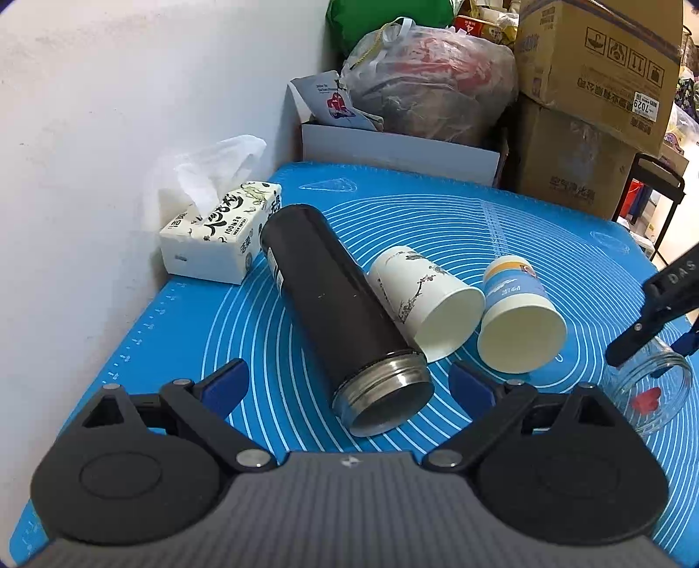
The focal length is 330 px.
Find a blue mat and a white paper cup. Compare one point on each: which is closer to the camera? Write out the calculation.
Blue mat: pixel (546, 245), depth ≈ 40.0 cm
White paper cup: pixel (424, 297), depth ≈ 21.6 cm
Compare the depths: 21.6 < 40.0
Closer to the camera: white paper cup
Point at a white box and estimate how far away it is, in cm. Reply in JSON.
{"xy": [393, 144], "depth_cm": 53.8}
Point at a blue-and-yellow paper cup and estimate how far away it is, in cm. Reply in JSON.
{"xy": [518, 315], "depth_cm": 20.7}
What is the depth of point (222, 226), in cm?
28.5
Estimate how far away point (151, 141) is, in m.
0.25
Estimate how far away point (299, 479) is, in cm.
5.3
